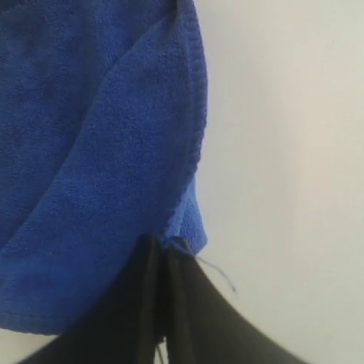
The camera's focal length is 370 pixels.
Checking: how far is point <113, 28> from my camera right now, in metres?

0.174 m.

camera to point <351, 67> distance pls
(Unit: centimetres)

18.8 cm.

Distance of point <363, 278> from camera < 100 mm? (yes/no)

No.

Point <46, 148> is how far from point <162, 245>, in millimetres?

98 mm.

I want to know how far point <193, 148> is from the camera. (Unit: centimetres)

14.4 cm.

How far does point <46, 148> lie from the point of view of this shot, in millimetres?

178 mm.

